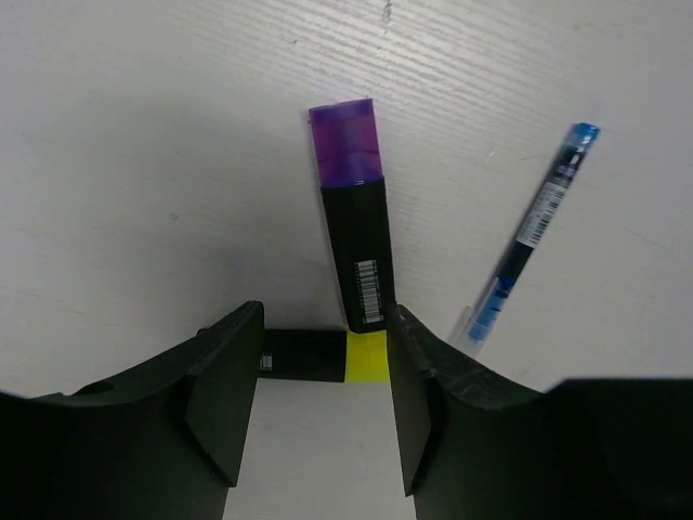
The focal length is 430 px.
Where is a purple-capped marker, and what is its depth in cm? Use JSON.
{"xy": [344, 138], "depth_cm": 16.9}
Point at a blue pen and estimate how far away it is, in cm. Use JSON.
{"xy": [583, 134], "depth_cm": 18.2}
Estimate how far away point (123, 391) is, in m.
0.071
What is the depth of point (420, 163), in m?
0.189
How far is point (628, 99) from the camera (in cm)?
18.4
